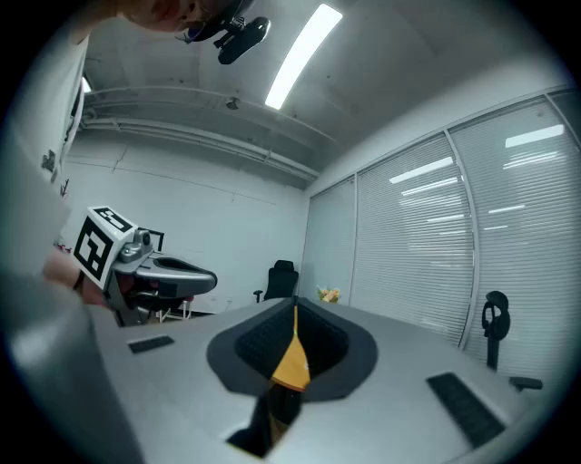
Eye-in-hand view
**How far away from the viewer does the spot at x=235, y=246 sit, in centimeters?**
225.9 centimeters

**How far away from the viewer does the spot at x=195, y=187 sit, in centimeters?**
205.9 centimeters

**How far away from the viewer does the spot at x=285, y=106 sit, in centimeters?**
198.6 centimeters

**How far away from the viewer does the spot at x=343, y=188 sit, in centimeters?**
181.5 centimeters

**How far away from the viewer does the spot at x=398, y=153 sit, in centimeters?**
108.7 centimeters

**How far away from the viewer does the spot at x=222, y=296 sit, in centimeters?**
207.1 centimeters

